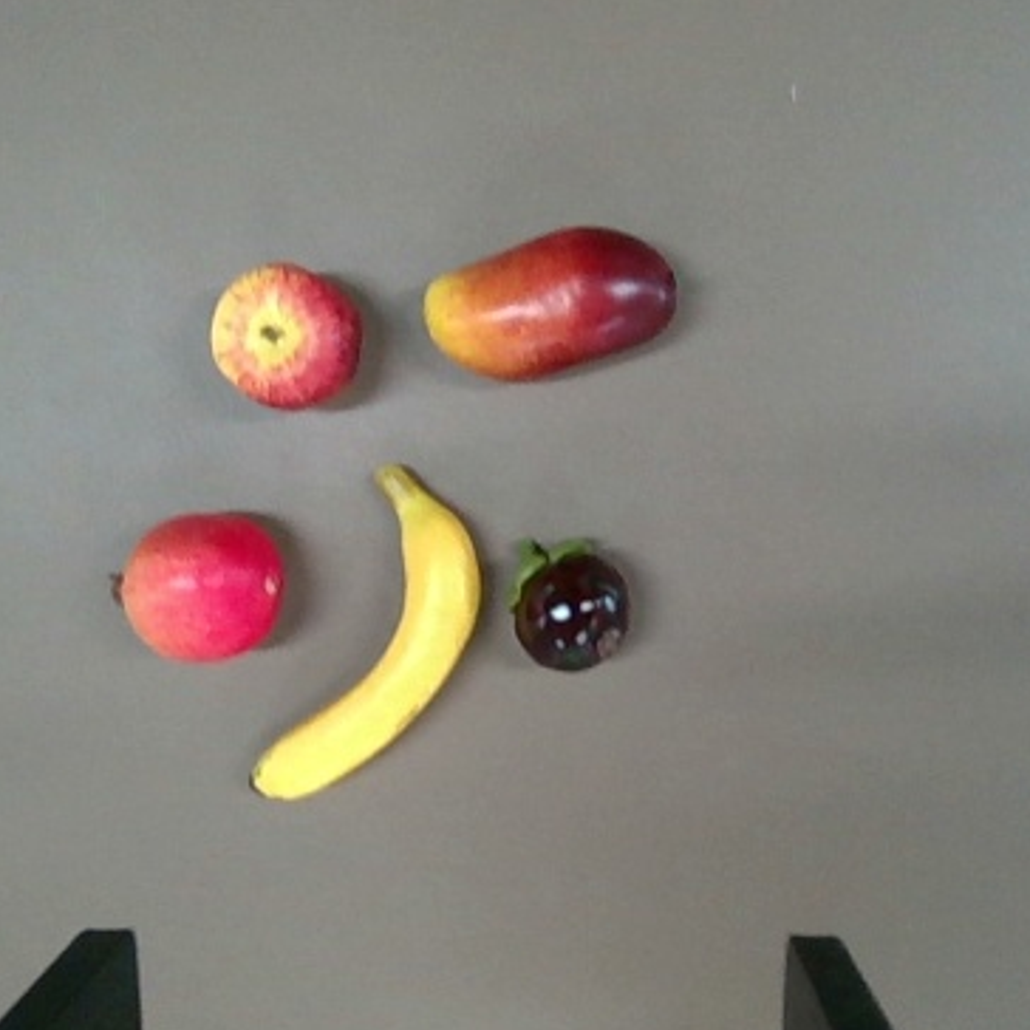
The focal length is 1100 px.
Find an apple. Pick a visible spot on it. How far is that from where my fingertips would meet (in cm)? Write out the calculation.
Where the fingertips would meet: at (460, 992), depth ≈ 16.4 cm
Apple: at (284, 323), depth ≈ 51.2 cm
Forward = object depth - fingertip depth = 51.2 - 16.4 = 34.8 cm
Right of the fingertips ≈ -10.4 cm
Down from the fingertips ≈ -18.1 cm
Distance = √(forward² + right² + down²) = √(34.8² + (-10.4)² + (-18.1)²) = 40.6 cm
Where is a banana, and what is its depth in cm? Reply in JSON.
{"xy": [355, 728], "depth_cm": 57.1}
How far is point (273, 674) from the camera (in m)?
0.61
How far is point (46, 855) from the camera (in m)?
0.63
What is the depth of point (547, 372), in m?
0.54
